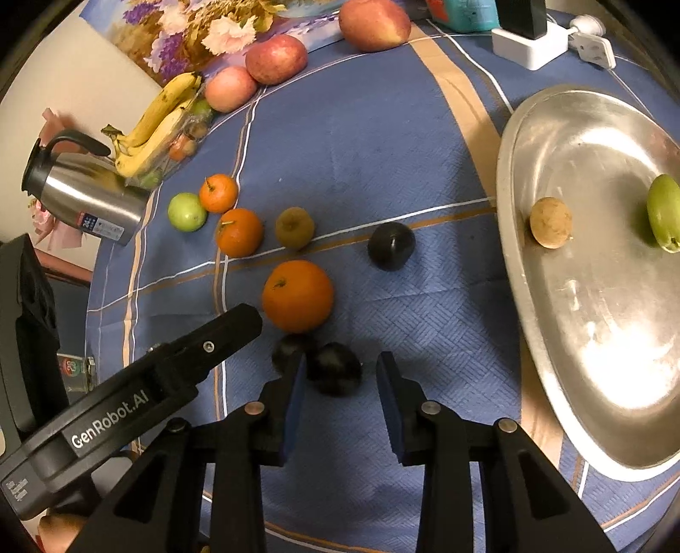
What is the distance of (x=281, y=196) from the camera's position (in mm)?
188

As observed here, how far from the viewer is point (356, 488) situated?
4.69 inches

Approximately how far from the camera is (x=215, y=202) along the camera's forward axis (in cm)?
20.0

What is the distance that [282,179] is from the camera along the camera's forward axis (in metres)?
0.192

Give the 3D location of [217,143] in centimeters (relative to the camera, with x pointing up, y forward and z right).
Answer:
(18.6, 26.3, -15.2)

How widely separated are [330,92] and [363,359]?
0.235 metres

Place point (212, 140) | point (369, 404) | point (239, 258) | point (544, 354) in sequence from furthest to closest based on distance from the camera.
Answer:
point (212, 140) → point (239, 258) → point (369, 404) → point (544, 354)

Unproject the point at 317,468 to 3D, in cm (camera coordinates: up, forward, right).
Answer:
(-10.7, 13.2, -1.3)

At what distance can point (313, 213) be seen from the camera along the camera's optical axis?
0.560 feet

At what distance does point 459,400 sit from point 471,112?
18.2cm

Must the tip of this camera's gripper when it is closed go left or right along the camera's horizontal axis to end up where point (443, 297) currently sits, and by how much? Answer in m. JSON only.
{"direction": "right", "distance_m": 0.052}

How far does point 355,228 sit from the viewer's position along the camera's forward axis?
0.154 metres

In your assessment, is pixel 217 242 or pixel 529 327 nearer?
pixel 529 327

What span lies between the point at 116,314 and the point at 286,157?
37.7 cm

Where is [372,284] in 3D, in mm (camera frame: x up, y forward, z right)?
(4, 143, 18)

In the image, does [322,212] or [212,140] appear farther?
[212,140]

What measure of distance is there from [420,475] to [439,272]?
10.9 cm

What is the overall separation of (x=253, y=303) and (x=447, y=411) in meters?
0.145

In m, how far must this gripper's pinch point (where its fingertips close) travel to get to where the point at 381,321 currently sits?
0.031

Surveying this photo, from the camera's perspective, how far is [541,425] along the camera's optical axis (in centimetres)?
8.7

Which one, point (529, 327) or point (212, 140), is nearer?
point (529, 327)

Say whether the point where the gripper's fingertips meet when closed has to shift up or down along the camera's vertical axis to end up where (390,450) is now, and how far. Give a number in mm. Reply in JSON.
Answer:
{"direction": "down", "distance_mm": 48}

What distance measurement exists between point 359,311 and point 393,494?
10.8cm

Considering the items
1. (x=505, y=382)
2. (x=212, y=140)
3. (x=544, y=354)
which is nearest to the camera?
(x=544, y=354)

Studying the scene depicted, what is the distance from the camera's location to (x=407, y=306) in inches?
5.21

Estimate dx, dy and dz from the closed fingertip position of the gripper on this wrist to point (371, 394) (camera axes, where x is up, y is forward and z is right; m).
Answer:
(-0.018, 0.001, 0.016)

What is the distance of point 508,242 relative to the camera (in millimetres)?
87
